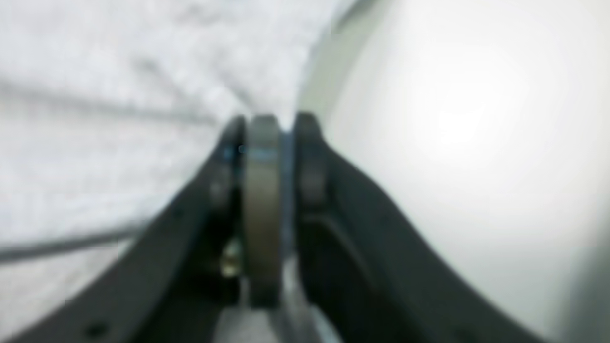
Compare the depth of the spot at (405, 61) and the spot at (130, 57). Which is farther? The spot at (405, 61).
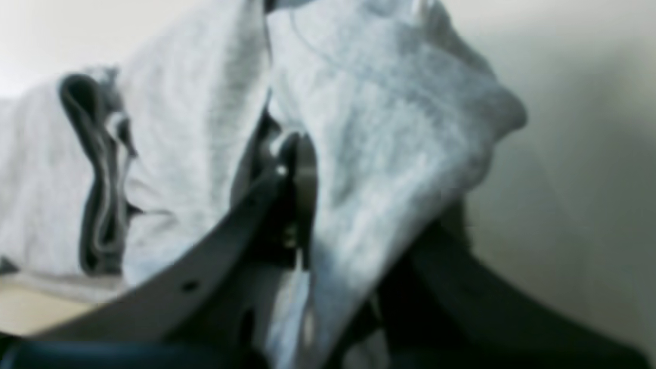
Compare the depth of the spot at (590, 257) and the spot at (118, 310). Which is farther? The spot at (590, 257).
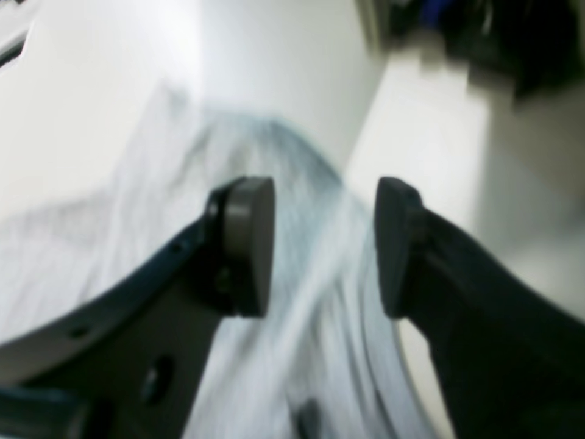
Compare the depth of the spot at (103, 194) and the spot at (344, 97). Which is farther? The spot at (103, 194).
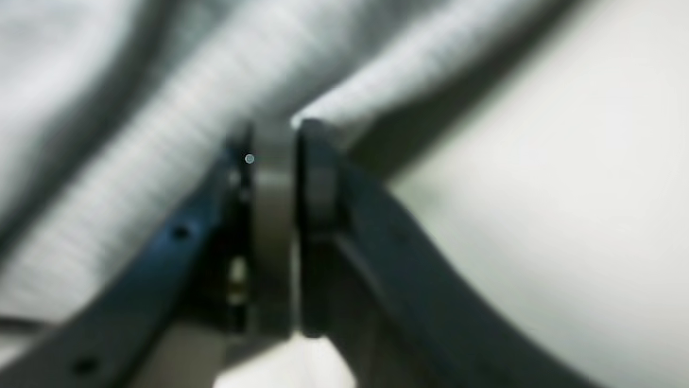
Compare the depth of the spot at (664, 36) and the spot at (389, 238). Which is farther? The spot at (664, 36).
